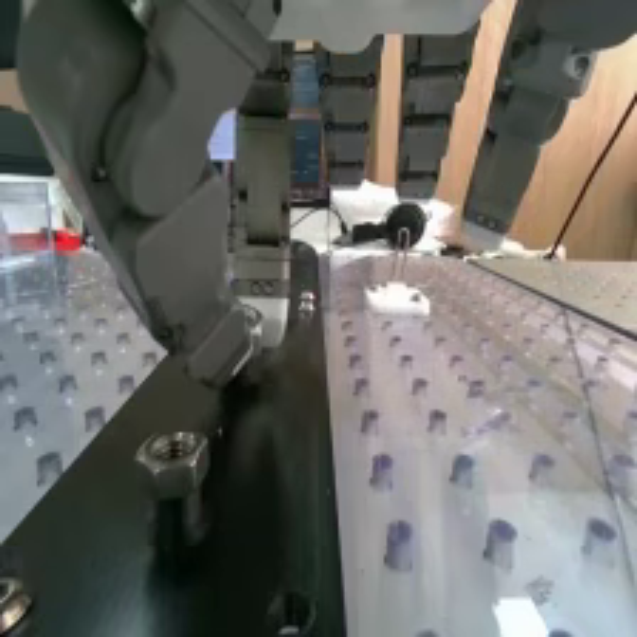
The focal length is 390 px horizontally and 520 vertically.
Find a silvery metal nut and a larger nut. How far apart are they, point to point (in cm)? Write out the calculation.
Silvery metal nut: pixel (18, 601), depth ≈ 6.7 cm
Larger nut: pixel (174, 464), depth ≈ 7.6 cm
Difference across the image ≈ 2.8 cm
Depth difference = 7.6 - 6.7 = 0.9 cm
Straight-line distance = √(difference across the image² + depth difference²) = √(2.8² + 0.9²) = 2.9 cm
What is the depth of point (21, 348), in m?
0.19
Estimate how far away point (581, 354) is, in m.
0.20
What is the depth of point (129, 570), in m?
0.07
